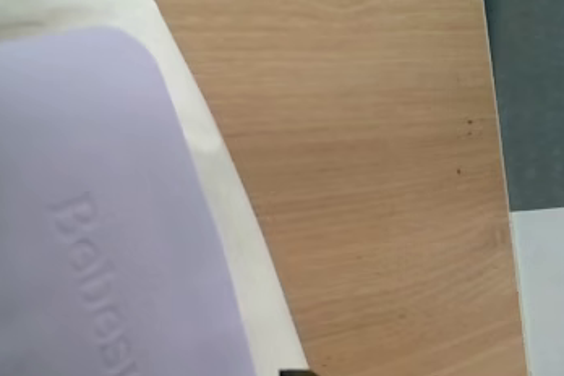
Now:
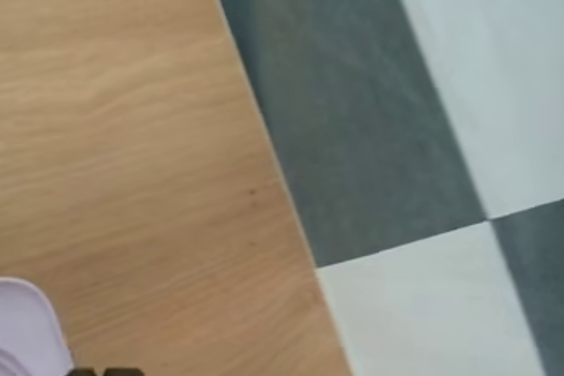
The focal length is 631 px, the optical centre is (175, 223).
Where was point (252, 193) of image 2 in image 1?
[468, 123]
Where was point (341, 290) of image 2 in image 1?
[531, 237]
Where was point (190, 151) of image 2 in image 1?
[423, 68]
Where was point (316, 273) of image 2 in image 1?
[510, 215]
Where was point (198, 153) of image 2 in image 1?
[429, 71]
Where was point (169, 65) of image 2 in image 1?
out of view
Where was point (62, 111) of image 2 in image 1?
[321, 0]
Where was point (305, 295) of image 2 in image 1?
[495, 234]
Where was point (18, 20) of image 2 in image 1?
out of view
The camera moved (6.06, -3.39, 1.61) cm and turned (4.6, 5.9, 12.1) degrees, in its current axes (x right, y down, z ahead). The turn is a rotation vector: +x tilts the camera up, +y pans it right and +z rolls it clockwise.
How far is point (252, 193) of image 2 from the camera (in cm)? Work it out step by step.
In image 1: (468, 123)
Lens distortion: small
With the camera's turn undone = (468, 123) rotated by (-4.6, -5.9, -12.1) degrees = (369, 128)
Disparity in x = 369 - 252 = 117 px
Pixels from centre = 369 - 175 = 194 px
Depth = (focal length × move right - pixels from centre × move ahead) / disparity = (631 × 6.06 - 194 × 1.61) / 117 = (3823.86 - 312.34) / 117 = 3511.52 / 117 = 30.0 cm
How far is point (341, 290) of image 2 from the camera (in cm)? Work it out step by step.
In image 1: (531, 237)
Lens distortion: small
With the camera's turn undone = (531, 237) rotated by (-4.6, -5.9, -12.1) degrees = (451, 221)
Disparity in x = 451 - 341 = 110 px
Pixels from centre = 451 - 175 = 276 px
Depth = (focal length × move right - pixels from centre × move ahead) / disparity = (631 × 6.06 - 276 × 1.61) / 110 = (3823.86 - 444.36) / 110 = 3379.5 / 110 = 30.7 cm
